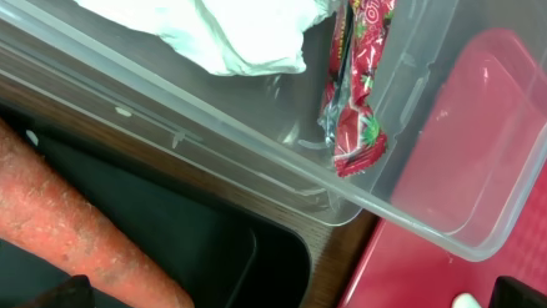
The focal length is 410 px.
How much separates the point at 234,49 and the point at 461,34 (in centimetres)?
18.9

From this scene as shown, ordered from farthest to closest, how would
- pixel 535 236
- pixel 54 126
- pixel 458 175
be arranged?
pixel 535 236 → pixel 458 175 → pixel 54 126

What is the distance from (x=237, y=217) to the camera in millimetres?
214

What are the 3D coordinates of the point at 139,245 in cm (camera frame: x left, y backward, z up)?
(6.3, -19.4, -4.3)

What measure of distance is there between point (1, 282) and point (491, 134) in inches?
12.61

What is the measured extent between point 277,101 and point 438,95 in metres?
0.12

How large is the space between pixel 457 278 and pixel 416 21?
0.666ft

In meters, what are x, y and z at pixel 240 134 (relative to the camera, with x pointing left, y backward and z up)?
(0.016, -0.205, 0.010)

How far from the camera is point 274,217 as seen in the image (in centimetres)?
22.8

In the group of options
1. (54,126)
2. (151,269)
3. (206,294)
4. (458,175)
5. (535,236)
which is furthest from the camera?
(535,236)

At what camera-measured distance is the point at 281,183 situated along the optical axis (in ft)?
0.73

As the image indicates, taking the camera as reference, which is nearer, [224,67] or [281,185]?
[224,67]

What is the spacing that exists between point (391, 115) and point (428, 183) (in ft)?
0.22

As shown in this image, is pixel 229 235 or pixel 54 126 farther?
pixel 229 235

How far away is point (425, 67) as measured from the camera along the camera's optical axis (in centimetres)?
25.8

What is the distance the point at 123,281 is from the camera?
16.7 centimetres

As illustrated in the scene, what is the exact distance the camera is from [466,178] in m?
0.30

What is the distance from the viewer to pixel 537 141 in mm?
159

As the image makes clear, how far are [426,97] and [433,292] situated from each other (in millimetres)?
150

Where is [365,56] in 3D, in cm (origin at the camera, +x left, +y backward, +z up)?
(-4.8, -20.9, 5.1)

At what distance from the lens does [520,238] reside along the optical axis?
349mm

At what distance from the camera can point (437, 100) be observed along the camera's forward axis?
270mm
